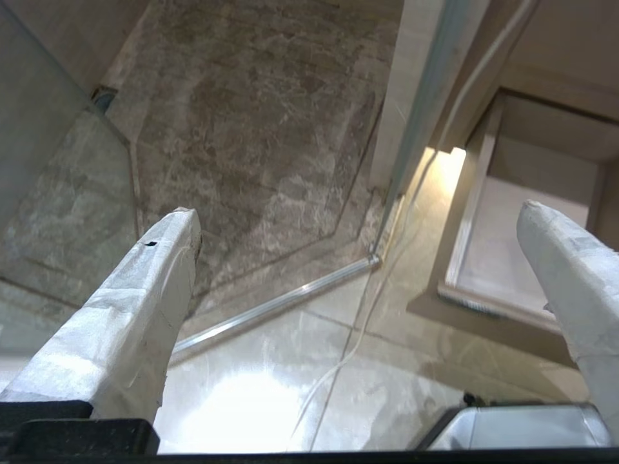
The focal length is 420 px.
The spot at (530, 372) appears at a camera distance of 34.1 inches.
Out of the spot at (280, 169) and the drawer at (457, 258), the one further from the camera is the spot at (280, 169).
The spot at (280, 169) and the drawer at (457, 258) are 20.8 inches apart.
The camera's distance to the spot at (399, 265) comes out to 36.9 inches.
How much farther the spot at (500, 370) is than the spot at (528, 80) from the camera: 10.2 inches.
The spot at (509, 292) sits 27.2 inches from the camera.
